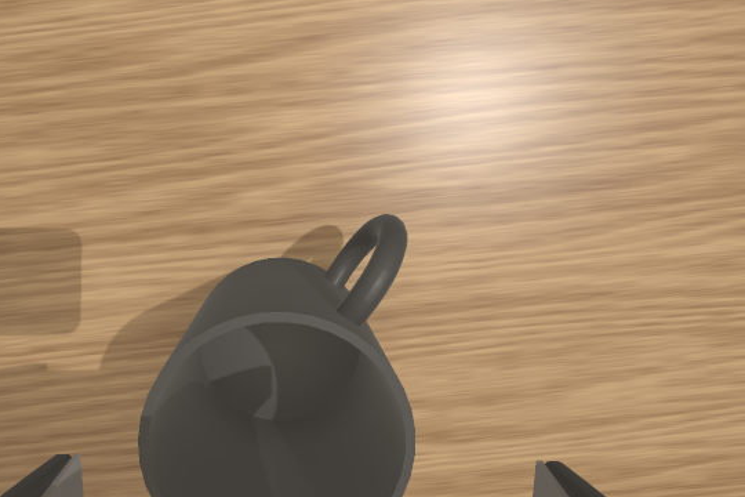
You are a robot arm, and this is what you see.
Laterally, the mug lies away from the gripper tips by 0.012 m left.
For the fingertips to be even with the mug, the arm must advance 0.162 m.
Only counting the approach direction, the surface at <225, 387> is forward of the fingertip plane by 0.161 m.
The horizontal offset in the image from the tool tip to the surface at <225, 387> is 0.040 m left.
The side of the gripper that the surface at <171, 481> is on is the left.
